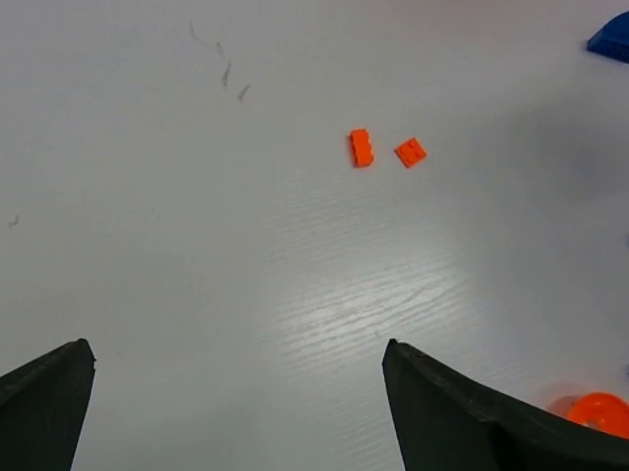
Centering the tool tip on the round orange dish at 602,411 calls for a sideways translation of 22 cm to the right.
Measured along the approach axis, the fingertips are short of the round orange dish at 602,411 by 6 cm.
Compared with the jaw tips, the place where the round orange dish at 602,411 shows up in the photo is lower.
